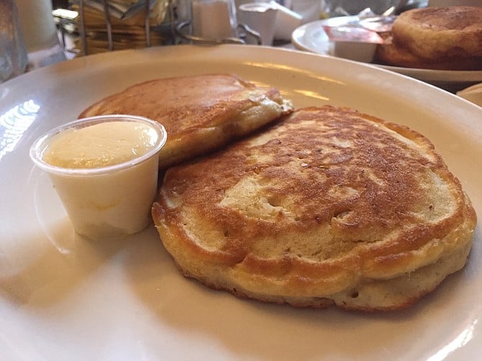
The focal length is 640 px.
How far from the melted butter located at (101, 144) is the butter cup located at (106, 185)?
Approximately 1.9cm.
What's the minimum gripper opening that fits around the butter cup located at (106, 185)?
Approximately 6.0cm.
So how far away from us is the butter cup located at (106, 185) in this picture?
Approximately 28.1cm.
